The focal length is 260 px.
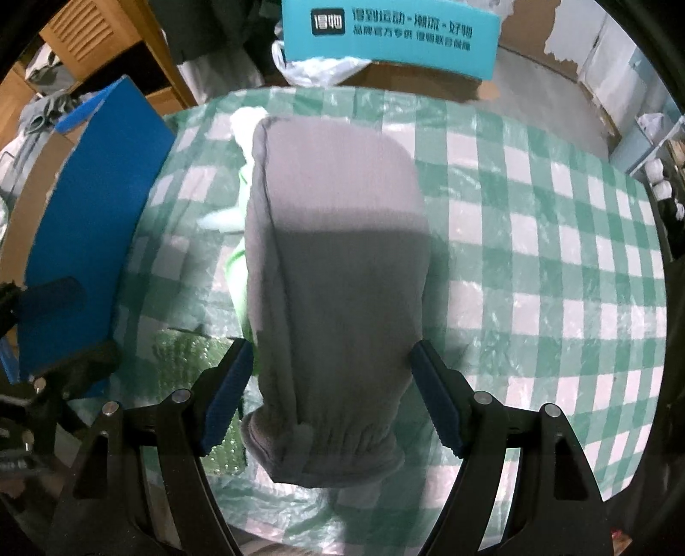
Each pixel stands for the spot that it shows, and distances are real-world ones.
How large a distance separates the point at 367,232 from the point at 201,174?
0.569 feet

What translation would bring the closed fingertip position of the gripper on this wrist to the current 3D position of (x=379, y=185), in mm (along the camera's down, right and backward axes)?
(-85, 24, -4)

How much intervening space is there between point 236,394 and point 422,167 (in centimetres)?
21.0

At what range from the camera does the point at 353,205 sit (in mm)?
129

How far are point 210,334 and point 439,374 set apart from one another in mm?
161

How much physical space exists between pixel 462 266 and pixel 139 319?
265mm

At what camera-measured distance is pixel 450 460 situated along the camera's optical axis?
141 mm

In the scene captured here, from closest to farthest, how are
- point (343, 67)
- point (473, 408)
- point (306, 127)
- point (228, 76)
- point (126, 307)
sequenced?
point (473, 408) < point (306, 127) < point (126, 307) < point (343, 67) < point (228, 76)

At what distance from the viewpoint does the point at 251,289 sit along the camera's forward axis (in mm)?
120

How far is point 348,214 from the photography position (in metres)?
0.128

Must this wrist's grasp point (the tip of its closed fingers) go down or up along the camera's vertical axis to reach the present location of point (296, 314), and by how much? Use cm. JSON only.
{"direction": "up", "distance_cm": 1.9}

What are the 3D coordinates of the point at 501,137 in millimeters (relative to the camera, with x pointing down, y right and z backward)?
(-134, 163, -189)

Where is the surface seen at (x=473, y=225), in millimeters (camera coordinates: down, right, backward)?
(-42, 115, -189)

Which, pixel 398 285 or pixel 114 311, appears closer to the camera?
pixel 398 285

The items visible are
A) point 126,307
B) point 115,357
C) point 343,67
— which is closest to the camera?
point 115,357

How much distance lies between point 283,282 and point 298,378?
0.045 metres

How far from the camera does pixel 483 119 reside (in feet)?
0.624

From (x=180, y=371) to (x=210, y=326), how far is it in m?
0.042

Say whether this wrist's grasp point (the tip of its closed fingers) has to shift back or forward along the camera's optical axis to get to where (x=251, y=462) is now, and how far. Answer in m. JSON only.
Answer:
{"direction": "forward", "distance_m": 0.023}

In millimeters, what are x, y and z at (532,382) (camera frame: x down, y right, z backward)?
(85, 160, -152)

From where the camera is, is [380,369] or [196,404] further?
[380,369]

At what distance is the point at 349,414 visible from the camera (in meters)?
0.110

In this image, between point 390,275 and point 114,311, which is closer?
point 390,275

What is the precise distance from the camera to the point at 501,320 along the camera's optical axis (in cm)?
17.1

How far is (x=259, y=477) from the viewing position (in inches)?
5.78

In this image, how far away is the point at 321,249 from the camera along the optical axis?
12.5cm

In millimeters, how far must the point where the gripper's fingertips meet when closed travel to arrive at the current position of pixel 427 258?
66
